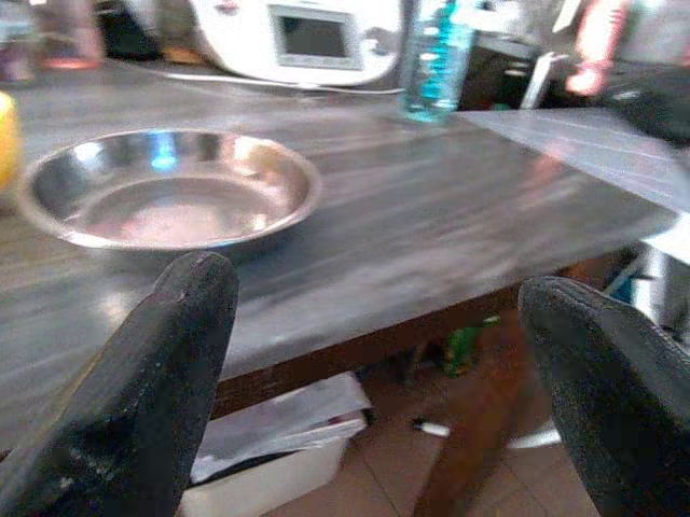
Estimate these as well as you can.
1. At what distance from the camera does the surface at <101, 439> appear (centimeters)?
The camera is 5.4 cm from the surface at <101, 439>.
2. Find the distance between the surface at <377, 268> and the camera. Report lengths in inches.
Close to 9.9 in.
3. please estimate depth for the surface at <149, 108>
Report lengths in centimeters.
Estimated at 44.8 cm.
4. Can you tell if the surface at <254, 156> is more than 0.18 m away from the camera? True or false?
True.
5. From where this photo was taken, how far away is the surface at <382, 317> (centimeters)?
Roughly 23.0 cm from the viewpoint.
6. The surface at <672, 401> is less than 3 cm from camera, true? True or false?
False.
